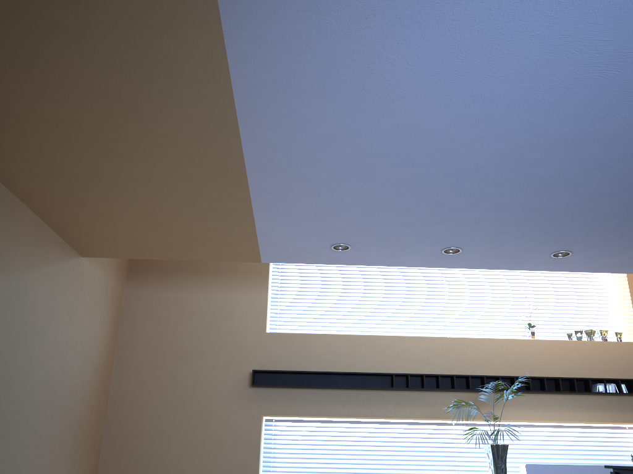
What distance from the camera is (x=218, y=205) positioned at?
4959 mm

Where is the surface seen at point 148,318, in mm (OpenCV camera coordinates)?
(-2416, 968, 7861)

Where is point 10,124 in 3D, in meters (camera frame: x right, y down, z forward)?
(-2.11, -0.87, 3.78)

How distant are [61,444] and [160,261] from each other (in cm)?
295

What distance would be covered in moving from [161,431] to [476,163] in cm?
553

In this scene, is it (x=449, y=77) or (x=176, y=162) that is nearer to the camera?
(x=449, y=77)

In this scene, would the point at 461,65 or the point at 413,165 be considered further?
the point at 413,165

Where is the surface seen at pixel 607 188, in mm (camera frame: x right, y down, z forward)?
(2398, -518, 4509)

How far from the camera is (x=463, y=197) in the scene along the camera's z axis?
4710mm

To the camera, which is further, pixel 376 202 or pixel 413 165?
pixel 376 202

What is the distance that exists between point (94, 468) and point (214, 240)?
3590mm

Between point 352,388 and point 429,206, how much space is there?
3500 millimetres

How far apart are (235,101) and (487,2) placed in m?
1.59

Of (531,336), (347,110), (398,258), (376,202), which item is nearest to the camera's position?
(347,110)

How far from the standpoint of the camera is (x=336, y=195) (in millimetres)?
4735

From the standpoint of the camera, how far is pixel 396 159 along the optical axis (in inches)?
162

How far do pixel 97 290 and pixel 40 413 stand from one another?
183 cm

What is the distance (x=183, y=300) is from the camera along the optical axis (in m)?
7.97

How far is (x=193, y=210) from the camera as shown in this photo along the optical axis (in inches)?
200

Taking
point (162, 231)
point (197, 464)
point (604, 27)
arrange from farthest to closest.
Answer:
point (197, 464), point (162, 231), point (604, 27)

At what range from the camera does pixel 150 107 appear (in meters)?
3.55

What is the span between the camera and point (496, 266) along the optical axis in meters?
6.45

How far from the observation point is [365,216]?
16.8 feet
